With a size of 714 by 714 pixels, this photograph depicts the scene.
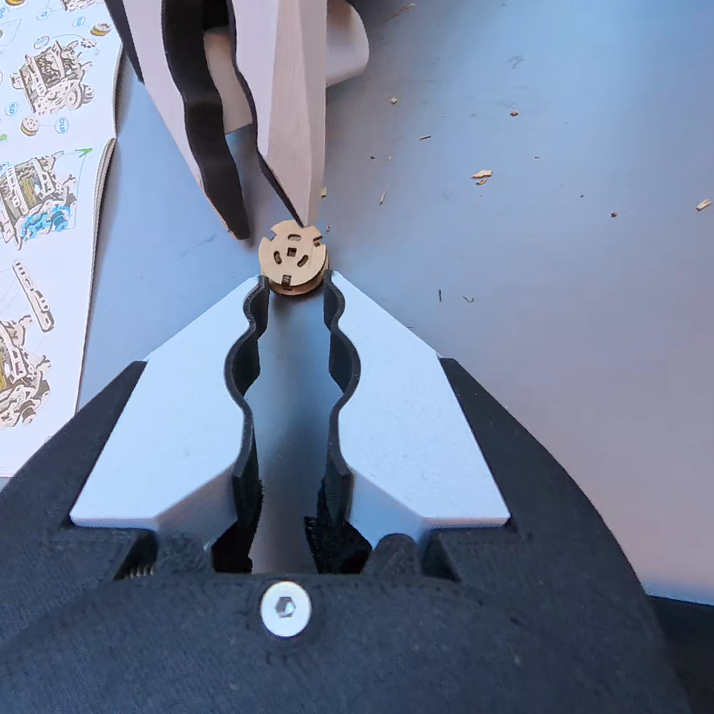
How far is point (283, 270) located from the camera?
14.4cm

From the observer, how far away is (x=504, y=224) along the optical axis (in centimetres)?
15.2

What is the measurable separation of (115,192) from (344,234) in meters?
0.111

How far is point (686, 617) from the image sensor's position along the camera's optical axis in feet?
0.393

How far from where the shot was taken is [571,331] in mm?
143

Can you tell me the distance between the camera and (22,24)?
201 mm

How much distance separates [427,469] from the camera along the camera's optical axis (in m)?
0.076

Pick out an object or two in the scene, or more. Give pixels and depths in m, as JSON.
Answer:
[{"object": "grey table", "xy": [612, 303], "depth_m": 0.144}]

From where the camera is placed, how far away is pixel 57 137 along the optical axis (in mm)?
181

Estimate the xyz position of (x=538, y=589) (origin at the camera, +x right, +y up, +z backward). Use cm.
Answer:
(2.3, -3.0, -6.3)

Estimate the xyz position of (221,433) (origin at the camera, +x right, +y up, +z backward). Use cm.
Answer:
(-2.6, -1.3, -7.6)

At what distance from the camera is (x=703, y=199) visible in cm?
14.6

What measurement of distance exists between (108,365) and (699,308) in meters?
0.202

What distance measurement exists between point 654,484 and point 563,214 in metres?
0.085

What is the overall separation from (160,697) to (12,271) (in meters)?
0.198
